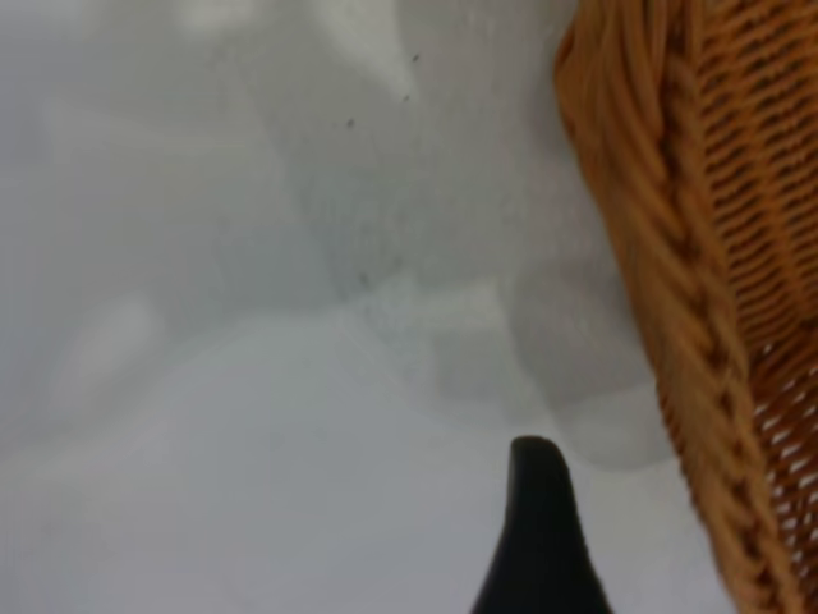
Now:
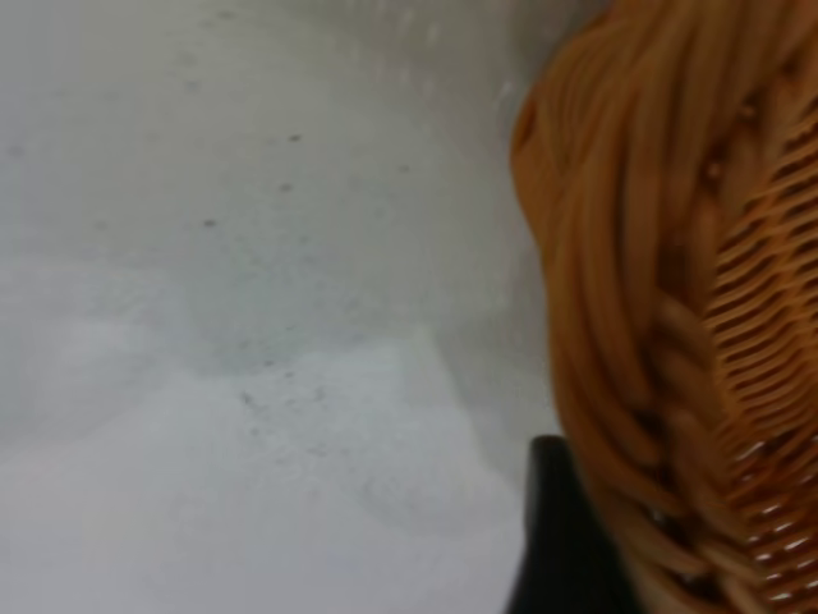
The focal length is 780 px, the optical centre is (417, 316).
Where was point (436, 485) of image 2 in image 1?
[508, 381]
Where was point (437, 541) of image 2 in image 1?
[506, 435]
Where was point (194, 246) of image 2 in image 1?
[339, 150]
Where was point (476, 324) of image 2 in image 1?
[546, 236]
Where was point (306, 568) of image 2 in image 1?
[399, 447]
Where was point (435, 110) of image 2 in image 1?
[524, 51]
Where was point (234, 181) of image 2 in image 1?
[372, 98]
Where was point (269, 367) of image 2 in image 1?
[384, 259]
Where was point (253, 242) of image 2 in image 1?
[382, 150]
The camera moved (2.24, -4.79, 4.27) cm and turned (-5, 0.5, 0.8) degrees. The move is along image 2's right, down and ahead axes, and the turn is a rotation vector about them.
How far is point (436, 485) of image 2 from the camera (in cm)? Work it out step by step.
Match in image 1: (508, 381)
Lens distortion: small
Corrected for the turn = (508, 381) rotated by (5, -0.5, -0.8) degrees = (501, 312)
Shift in y = 312 - 485 = -173 px
Pixels from centre = 312 - 316 = -4 px
Depth = (focal length * move down - pixels from centre * move ahead) / shift = (780 * (-4.79) - (-4) * 4.27) / (-173) = (-3736.2 - (-17.08)) / (-173) = -3719.12 / (-173) = 21.5 cm
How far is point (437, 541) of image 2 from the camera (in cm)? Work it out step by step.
Match in image 1: (506, 435)
Lens distortion: small
Corrected for the turn = (506, 435) rotated by (5, -0.5, -0.8) degrees = (499, 365)
Shift in y = 365 - 541 = -176 px
Pixels from centre = 365 - 316 = 49 px
Depth = (focal length * move down - pixels from centre * move ahead) / shift = (780 * (-4.79) - 49 * 4.27) / (-176) = (-3736.2 - 209.23) / (-176) = -3945.43 / (-176) = 22.4 cm
